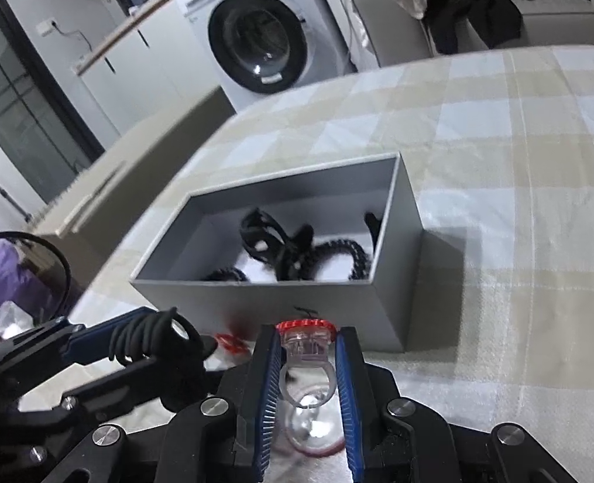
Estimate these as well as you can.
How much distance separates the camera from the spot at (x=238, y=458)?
About 6.6 centimeters from the camera.

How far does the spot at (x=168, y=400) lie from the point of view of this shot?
Around 15.8 centimeters.

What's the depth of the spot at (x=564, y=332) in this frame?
Maybe 14.6 centimeters.

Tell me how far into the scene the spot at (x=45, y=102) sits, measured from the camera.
The camera is 182.9 centimeters from the spot at (x=45, y=102).

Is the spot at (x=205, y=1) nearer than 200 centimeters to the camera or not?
Yes

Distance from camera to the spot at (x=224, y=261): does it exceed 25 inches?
No

